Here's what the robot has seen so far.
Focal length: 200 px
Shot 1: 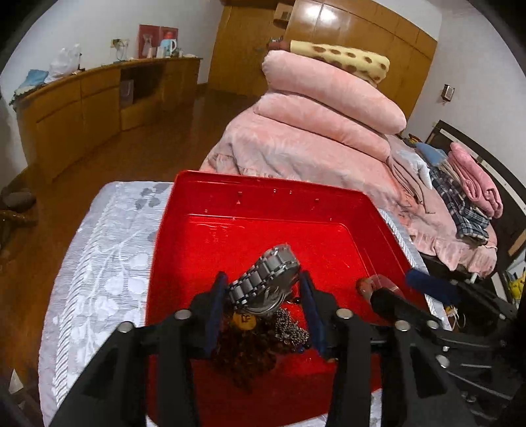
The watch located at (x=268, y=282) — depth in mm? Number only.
98

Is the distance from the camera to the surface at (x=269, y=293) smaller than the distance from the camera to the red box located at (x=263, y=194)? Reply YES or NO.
YES

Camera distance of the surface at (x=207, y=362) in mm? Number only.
136

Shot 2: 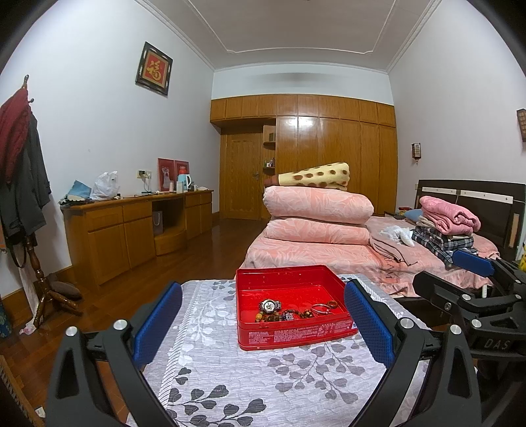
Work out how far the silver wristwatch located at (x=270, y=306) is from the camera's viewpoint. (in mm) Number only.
427

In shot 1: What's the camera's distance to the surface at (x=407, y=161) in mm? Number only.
826

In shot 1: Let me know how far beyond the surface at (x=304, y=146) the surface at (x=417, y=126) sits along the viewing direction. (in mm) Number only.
1454

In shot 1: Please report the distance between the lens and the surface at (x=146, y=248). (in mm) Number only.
198

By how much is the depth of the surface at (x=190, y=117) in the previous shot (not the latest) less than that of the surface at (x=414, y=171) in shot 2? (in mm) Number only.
674

